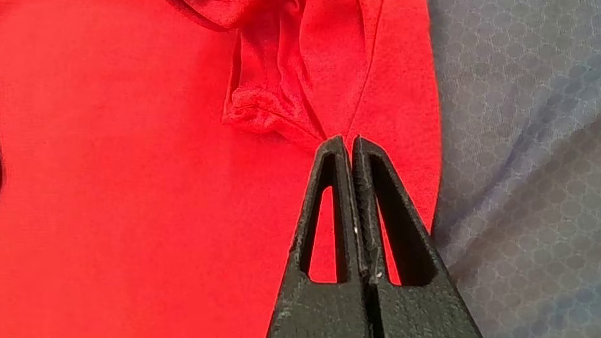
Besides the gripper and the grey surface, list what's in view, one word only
Fabric
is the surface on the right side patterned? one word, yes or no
Yes
How far from the camera would you say the point at column 109, row 144 is, in centimeters?
28.1
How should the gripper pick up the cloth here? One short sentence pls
Pinch a raised fold and lift slowly so the fabric doesn't slip or snag.
